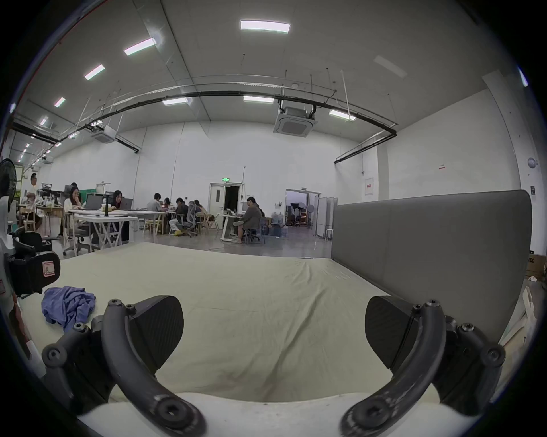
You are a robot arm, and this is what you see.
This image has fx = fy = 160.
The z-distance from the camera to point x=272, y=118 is 6.61 metres.
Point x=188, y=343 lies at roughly 0.32 metres from the camera.
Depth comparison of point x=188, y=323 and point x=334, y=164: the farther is point x=334, y=164.
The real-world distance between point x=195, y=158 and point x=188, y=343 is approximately 7.94 metres.
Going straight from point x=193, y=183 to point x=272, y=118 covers 4.75 metres.
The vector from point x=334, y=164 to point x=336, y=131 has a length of 1.75 metres.
